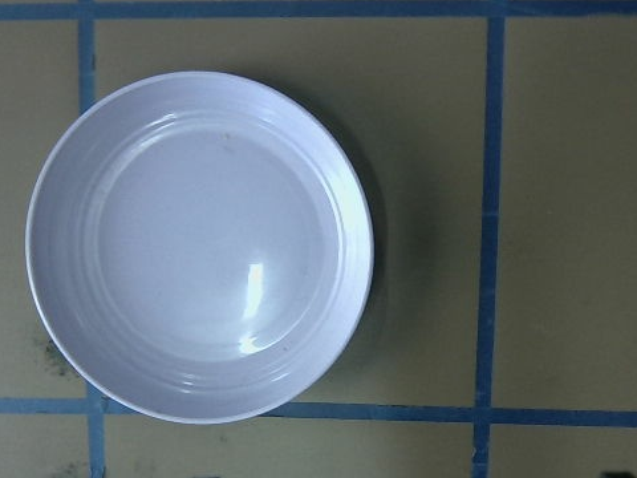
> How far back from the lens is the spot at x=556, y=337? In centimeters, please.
35.6cm.
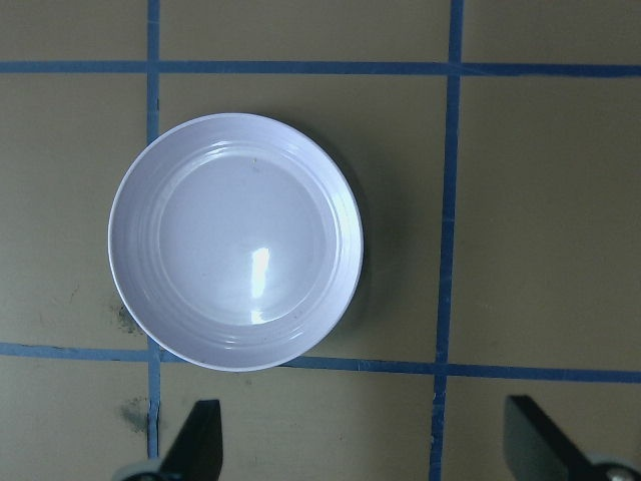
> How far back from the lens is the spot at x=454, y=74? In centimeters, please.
36.3cm.
